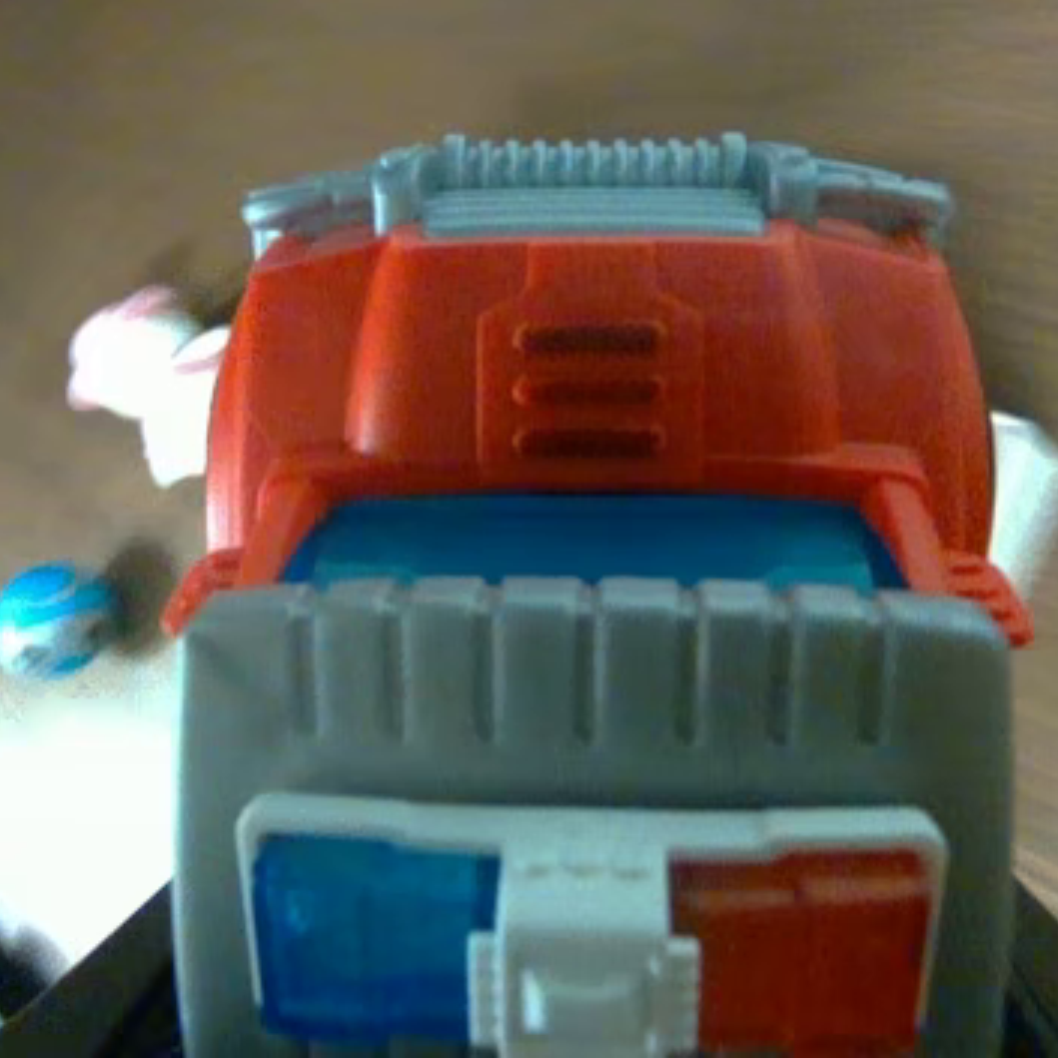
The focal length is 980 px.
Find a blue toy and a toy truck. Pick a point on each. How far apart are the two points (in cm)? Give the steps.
Blue toy: at (52, 621), depth ≈ 48.9 cm
Toy truck: at (597, 618), depth ≈ 5.9 cm
Offset in the image plane ≈ 25.7 cm
Depth offset = 48.9 − 5.9 = 43.0 cm
Total distance = √(offset in the image plane² + depth offset²) = √(25.7² + 43.0²) = 50.1 cm
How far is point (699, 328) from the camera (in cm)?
6.7
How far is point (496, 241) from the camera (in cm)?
6.8
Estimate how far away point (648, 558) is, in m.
0.064
